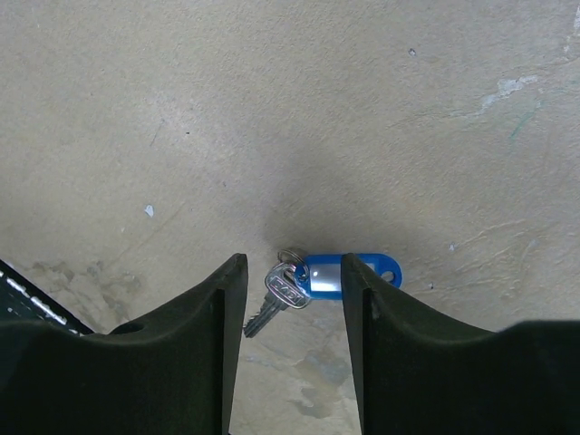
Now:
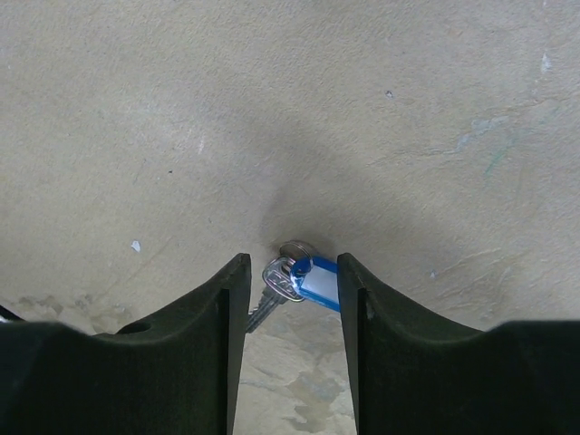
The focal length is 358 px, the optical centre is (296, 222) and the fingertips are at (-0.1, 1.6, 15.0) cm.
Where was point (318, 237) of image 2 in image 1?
[334, 203]
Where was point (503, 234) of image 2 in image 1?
[528, 204]
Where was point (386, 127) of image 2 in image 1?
[408, 87]
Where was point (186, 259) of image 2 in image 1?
[198, 225]
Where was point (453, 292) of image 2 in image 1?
[473, 266]
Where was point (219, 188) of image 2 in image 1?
[235, 151]
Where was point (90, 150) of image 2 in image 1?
[110, 110]
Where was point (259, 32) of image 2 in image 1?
out of view
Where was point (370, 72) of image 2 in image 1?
[393, 28]
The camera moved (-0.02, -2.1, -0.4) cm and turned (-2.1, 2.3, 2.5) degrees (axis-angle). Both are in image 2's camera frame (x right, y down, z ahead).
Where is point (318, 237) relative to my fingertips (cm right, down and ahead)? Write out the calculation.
Same point in image 1: (334, 203)
Lens distortion: small
Corrected for the turn = (334, 203) rotated by (2.1, -2.3, -2.5) degrees = (318, 189)
Shift in y = 189 - 237 = -48 px
Pixels from centre = 189 - 222 = -33 px
Depth = (focal length * move down - pixels from centre * move ahead) / shift = (358 * (-2.1) - (-33) * (-0.4)) / (-48) = (-751.8 - 13.2) / (-48) = -765 / (-48) = 15.9 cm
Right of the camera = (x - centre x) * depth / focal length = (318 - 296) * 15.9 / 358 = 1.0 cm
Down from the camera = (y - centre y) * depth / focal length = (237 - 222) * 15.9 / 358 = 0.7 cm
From the fingertips = (right, down, depth) - fingertips = (1.0, 0.7, 15.9) - (-0.1, 1.6, 15.0) = (1.1, -0.9, 0.9) cm
If I closed now, would that point be between the fingertips? maybe
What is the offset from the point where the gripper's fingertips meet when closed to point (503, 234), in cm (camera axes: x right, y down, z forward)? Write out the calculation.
Same point in image 1: (528, 204)
Lens distortion: small
Corrected for the turn = (528, 204) rotated by (2.1, -2.3, -2.5) degrees = (507, 182)
Shift in y = 182 - 234 = -52 px
Pixels from centre = 182 - 222 = -40 px
Depth = (focal length * move down - pixels from centre * move ahead) / shift = (358 * (-2.1) - (-40) * (-0.4)) / (-52) = (-751.8 - 16) / (-52) = -767.8 / (-52) = 14.8 cm
Right of the camera = (x - centre x) * depth / focal length = (503 - 296) * 14.8 / 358 = 8.6 cm
Down from the camera = (y - centre y) * depth / focal length = (234 - 222) * 14.8 / 358 = 0.5 cm
From the fingertips = (right, down, depth) - fingertips = (8.6, 0.5, 14.8) - (-0.1, 1.6, 15.0) = (8.7, -1.1, -0.2) cm
If I closed now, would that point be between the fingertips? no
